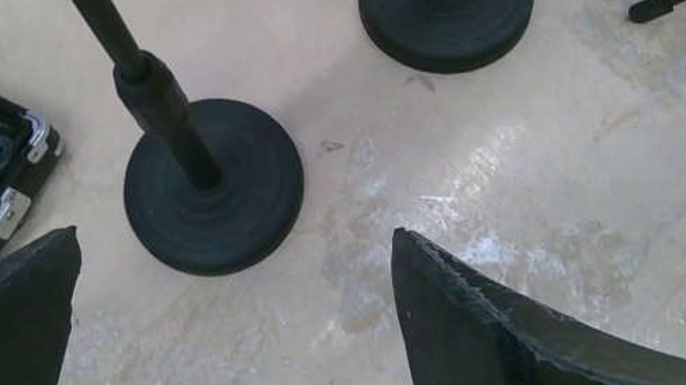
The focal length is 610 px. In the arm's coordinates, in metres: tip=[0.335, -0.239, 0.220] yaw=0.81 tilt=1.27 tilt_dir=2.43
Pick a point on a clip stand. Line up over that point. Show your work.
Clip stand: at (214, 174)
Spot straight below the gripper: (309, 339)
Gap right in the picture ≈ -0.049 m
Gap up in the picture ≈ 0.087 m
Picture right, in the arm's axes = (cos(yaw), sin(yaw)) = (cos(0.81), sin(0.81)) = (0.689, 0.724)
Picture up, in the arm's axes = (-sin(yaw), cos(yaw)) = (-0.724, 0.689)
Move = gap right * picture right + gap up * picture up = -0.049 * (0.689, 0.724) + 0.087 * (-0.724, 0.689) = (-0.097, 0.024) m
Goal = tip + move = (0.335, -0.239) + (-0.097, 0.024) = (0.238, -0.215) m
Distance to move = sqrt((-0.097)^2 + 0.024^2) = 0.100 m
Already lined up (within 0.02 m)? 0.100 >= 0.02, so no
